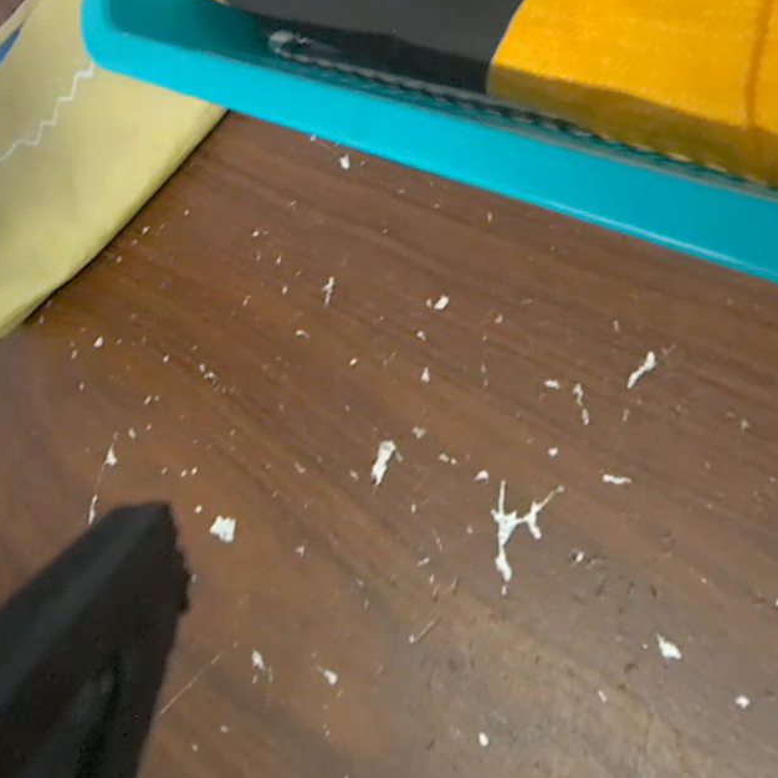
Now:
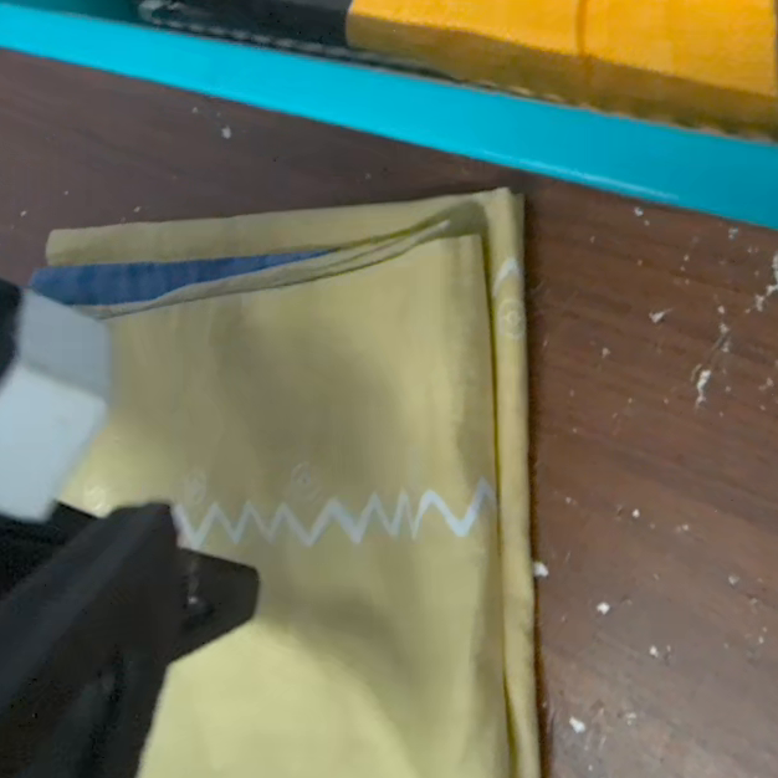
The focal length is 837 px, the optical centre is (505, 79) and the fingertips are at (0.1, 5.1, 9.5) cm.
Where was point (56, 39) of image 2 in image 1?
[191, 75]
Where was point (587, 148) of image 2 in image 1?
[753, 234]
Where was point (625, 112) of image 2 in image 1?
out of view
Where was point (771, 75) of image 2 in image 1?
out of view
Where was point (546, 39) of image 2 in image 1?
[711, 107]
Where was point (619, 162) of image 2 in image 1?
out of view
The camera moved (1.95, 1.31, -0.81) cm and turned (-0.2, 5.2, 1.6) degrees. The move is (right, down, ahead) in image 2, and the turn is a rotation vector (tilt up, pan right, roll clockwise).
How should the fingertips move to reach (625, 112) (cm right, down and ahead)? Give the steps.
In image 1: out of view, so can't triangulate
Estimated depth ≈ 20.1 cm
Right of the camera = (x − centre x) × depth ÷ focal length = (625 − 505) × 20.1 ÷ 837 = 2.9 cm
Down from the camera = (y − centre y) × depth ÷ focal length = (112 − 79) × 20.1 ÷ 837 = 0.8 cm
From the fingertips = (right, down, depth) − fingertips = (2.9, 0.8, 20.1) − (0.1, 5.1, 9.5) = (2.8, -4.3, 10.6) cm
Between the fingers? no
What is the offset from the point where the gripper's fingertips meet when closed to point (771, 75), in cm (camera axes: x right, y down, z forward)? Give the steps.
In image 1: out of view, so can't triangulate
Estimated depth ≈ 17.2 cm
Right of the camera = (x − centre x) × depth ÷ focal length = (771 − 505) × 17.2 ÷ 837 = 5.5 cm
Down from the camera = (y − centre y) × depth ÷ focal length = (75 − 79) × 17.2 ÷ 837 = -0.1 cm
From the fingertips = (right, down, depth) − fingertips = (5.5, -0.1, 17.2) − (0.1, 5.1, 9.5) = (5.4, -5.2, 7.7) cm
Between the fingers? no
